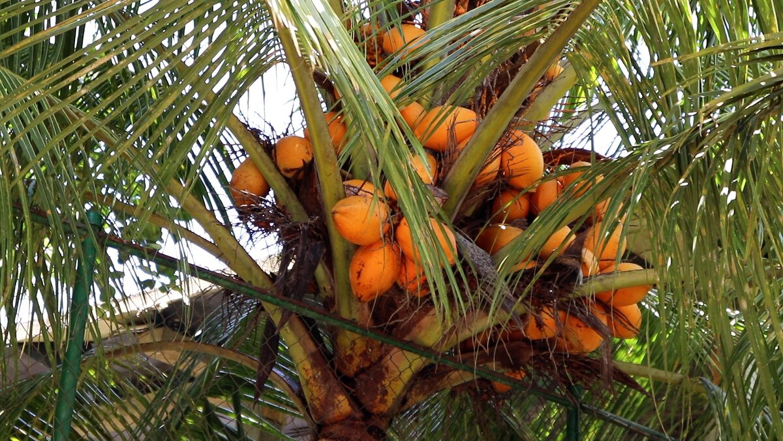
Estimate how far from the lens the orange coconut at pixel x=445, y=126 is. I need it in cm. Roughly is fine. 461 cm
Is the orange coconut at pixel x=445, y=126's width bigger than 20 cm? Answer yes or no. no
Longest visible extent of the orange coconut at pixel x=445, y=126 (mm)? 204 mm
